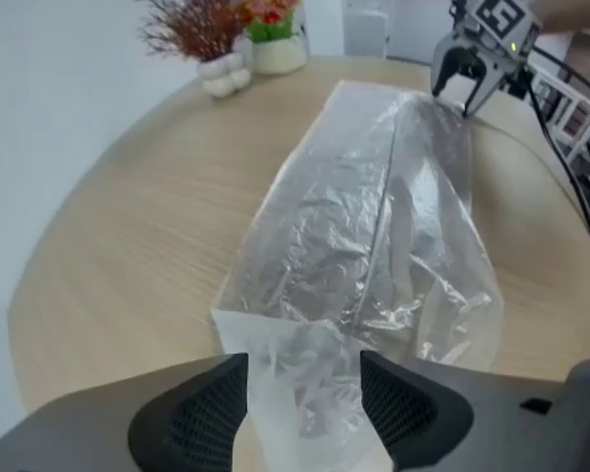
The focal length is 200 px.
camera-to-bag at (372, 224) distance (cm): 16.2
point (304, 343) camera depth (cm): 12.1
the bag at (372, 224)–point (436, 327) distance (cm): 9.4
